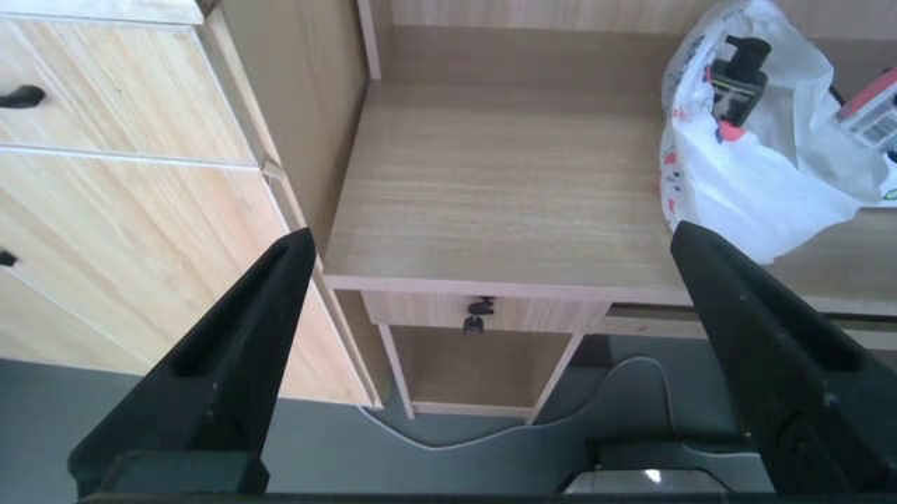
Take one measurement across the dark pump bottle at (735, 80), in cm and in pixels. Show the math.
Actual size ≈ 5.9 cm
Edges: (711, 78), (765, 84)
Size in the image = √((765 - 711)² + (84 - 78)²) = 54 px
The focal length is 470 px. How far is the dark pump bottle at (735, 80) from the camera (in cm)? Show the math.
Depth = focal length · actual size / size in the image = 470 · 5.9 / 54 = 51.4 cm
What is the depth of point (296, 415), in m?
1.113
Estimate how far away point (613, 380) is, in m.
1.159
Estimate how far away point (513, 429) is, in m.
1.095
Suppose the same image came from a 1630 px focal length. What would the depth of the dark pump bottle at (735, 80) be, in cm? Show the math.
Depth = focal length · actual size / size in the image = 1630 · 5.9 / 54 = 178.1 cm
